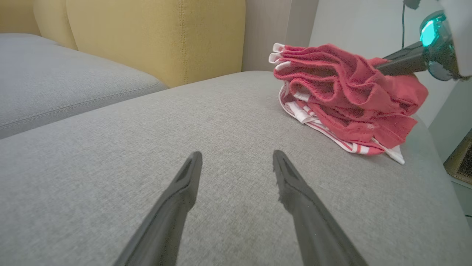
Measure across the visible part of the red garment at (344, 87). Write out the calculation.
Physical span ≈ 9.9 cm
Edges: (331, 139), (354, 54)
Span in the image = √((354 − 331)² + (139 − 54)²) = 88 px
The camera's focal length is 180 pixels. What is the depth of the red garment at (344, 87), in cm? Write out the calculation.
Depth = focal length × physical span / span in the image = 180 × 9.9 / 88 = 20.2 cm
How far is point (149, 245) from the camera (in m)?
0.057
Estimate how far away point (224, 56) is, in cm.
63.4
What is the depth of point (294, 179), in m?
0.080
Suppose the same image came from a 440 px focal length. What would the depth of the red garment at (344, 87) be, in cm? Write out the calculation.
Depth = focal length × physical span / span in the image = 440 × 9.9 / 88 = 49.5 cm
